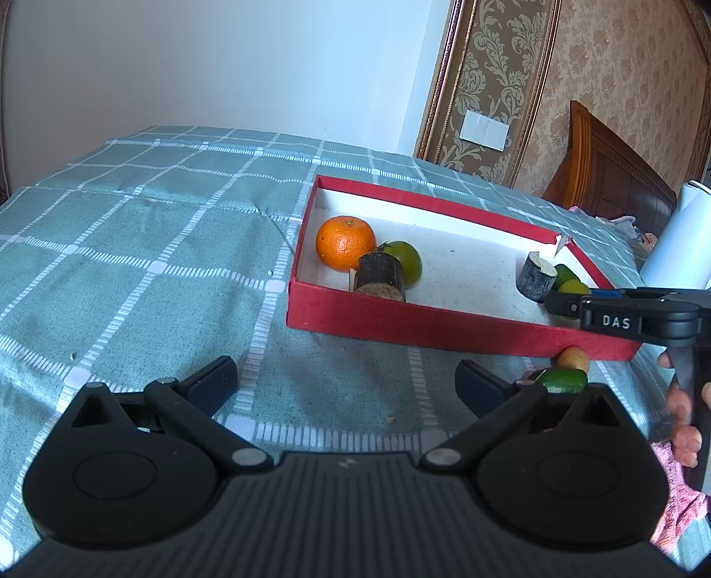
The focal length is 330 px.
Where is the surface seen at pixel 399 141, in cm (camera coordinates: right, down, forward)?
(15.3, -40.4, 89.0)

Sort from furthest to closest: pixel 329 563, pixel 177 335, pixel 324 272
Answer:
pixel 324 272 → pixel 177 335 → pixel 329 563

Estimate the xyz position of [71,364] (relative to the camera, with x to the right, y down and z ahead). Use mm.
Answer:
(-144, 44, 125)

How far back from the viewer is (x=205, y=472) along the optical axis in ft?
0.17

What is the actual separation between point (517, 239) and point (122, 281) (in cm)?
39.5

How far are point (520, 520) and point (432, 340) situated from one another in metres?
0.16

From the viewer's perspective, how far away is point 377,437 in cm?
14.1

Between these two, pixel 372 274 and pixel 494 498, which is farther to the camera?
pixel 372 274

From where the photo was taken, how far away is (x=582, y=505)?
0.121 ft

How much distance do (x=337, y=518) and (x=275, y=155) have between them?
49.9 cm

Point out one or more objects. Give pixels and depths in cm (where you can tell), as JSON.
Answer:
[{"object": "white kettle", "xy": [680, 240]}, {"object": "green fruit", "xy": [561, 380], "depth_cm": 15.9}, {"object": "small tan fruit", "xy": [573, 357], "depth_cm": 18.3}, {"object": "pink cloth", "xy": [680, 511]}, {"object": "tray", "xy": [400, 318], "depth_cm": 18.1}, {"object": "green tomato", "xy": [405, 263], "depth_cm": 22.1}]

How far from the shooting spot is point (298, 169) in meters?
0.43

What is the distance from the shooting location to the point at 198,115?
719mm

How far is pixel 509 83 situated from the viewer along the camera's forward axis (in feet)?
2.52

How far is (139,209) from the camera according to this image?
26.5cm

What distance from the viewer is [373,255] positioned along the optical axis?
0.21 metres

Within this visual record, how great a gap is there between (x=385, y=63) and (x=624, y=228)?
1.28m

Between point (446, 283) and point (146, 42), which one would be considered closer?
point (446, 283)
